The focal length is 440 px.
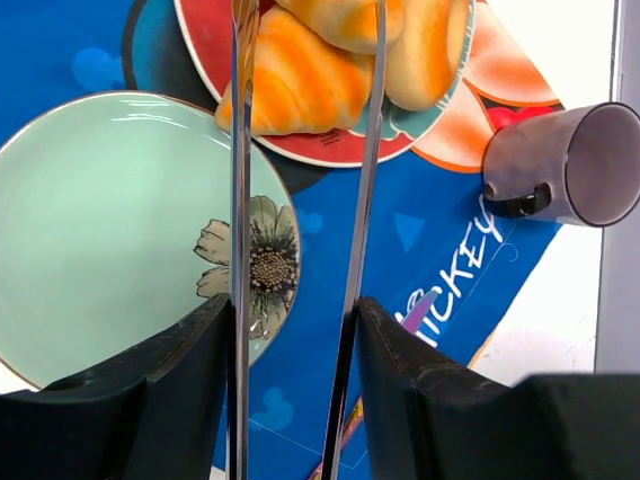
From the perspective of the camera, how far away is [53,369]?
26.3cm

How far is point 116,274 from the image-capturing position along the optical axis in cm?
27.8

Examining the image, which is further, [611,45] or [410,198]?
[611,45]

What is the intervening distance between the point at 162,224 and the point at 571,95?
379mm

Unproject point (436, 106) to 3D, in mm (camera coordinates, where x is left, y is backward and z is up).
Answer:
(-86, -330, 98)

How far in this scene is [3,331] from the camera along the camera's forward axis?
0.815 ft

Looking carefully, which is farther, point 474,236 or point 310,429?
point 474,236

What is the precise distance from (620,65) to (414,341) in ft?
1.55

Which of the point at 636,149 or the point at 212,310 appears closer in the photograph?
the point at 212,310

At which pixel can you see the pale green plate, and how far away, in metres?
[92, 229], 0.268 metres

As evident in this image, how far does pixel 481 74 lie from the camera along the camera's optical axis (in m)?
0.37

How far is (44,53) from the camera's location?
0.25 meters

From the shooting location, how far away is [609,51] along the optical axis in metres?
0.43

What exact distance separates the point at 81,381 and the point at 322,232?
0.859 ft

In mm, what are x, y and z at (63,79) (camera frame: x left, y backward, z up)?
(149, -255, 94)

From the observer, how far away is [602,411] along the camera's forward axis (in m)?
0.03

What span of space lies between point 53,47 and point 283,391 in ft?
0.90

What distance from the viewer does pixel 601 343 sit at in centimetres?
47.8
